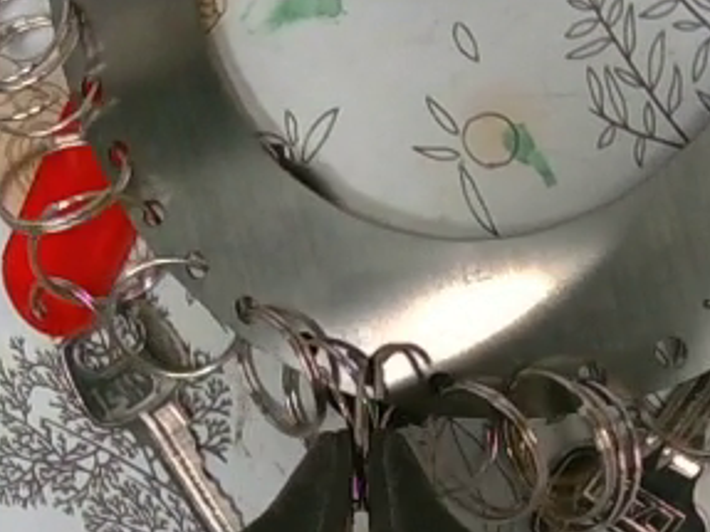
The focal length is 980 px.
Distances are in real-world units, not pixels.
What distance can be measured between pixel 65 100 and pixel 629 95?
95 mm

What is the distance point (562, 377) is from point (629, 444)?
0.014m

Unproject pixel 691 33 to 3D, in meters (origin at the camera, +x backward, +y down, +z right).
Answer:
(-0.132, -0.031, 0.045)

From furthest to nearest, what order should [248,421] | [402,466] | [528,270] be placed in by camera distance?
[248,421], [528,270], [402,466]

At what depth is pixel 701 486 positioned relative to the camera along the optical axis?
14.1 centimetres

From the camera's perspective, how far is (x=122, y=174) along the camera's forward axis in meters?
0.163

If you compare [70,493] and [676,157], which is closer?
[676,157]

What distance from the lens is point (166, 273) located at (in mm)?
169

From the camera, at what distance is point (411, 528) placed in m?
0.099

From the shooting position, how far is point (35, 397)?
0.185 meters

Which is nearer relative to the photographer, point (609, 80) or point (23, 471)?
point (609, 80)

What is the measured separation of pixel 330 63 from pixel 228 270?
0.123ft

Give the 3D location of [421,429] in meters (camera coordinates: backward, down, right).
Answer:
(-0.153, 0.026, 0.011)

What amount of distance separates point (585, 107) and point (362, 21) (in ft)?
0.119

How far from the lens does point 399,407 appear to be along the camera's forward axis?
0.153 metres

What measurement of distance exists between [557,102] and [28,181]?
96 millimetres

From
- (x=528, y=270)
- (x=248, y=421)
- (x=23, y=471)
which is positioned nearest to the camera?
(x=528, y=270)

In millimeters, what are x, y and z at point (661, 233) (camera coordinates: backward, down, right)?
(-135, -4, 43)

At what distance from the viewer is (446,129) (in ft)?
0.483

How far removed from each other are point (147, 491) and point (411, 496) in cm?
8.2

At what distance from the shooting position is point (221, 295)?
0.163 metres

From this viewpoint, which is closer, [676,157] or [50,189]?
[676,157]

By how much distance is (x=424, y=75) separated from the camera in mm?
147
